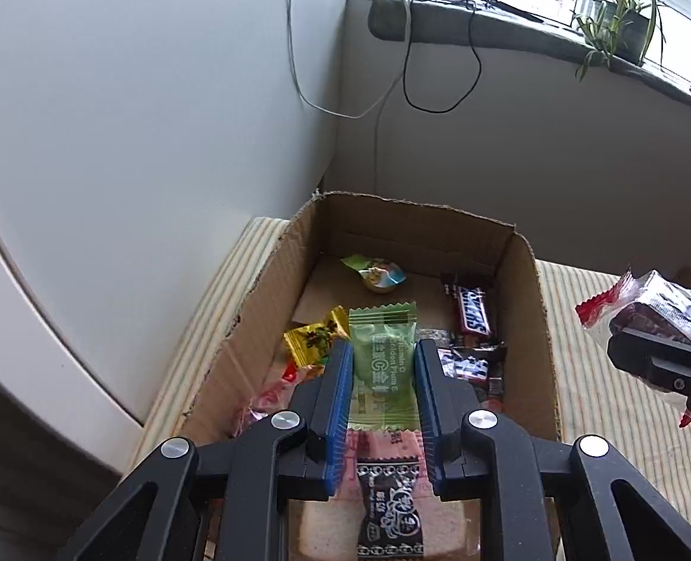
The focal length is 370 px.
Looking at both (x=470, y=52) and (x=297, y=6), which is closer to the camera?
(x=297, y=6)

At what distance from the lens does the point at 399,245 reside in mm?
292

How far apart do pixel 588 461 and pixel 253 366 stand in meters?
0.189

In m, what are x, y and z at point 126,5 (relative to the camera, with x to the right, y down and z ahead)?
(-0.115, -0.131, 0.118)

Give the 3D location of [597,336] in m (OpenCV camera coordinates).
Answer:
(0.101, 0.025, 0.121)

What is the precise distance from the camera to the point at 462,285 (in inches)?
10.71

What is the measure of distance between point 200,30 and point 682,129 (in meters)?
0.831

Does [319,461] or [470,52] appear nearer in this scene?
[319,461]

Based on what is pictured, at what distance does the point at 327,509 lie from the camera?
14.6cm

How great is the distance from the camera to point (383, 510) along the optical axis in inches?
5.29

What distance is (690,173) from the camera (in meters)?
0.504

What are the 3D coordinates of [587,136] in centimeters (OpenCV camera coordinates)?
(45.0, -26.7, 53.9)

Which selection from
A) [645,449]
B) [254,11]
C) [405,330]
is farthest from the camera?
[254,11]

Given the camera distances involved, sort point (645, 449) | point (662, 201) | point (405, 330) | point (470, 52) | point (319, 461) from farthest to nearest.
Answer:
point (662, 201) → point (470, 52) → point (645, 449) → point (405, 330) → point (319, 461)

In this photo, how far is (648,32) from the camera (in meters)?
0.373

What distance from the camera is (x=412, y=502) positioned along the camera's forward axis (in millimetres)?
137

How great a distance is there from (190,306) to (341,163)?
0.513 meters

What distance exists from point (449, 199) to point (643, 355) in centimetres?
64.0

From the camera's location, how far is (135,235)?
0.628 feet

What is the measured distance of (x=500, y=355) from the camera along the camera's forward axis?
22.9cm

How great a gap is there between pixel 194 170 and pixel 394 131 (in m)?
0.481

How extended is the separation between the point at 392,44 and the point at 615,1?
44.0 cm

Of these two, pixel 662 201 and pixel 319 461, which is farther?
pixel 662 201
